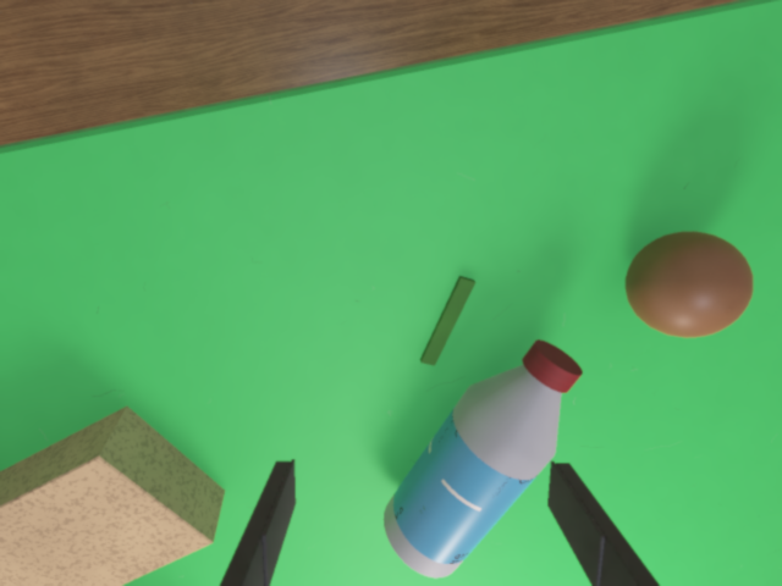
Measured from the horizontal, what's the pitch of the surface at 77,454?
90°.
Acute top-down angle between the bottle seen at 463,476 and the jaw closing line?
64°.
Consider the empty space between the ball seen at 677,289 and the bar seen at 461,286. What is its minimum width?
82 mm.
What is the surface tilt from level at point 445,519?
33°.
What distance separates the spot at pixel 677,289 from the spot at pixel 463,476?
149 mm.
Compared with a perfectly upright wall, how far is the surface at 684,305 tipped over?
52°.
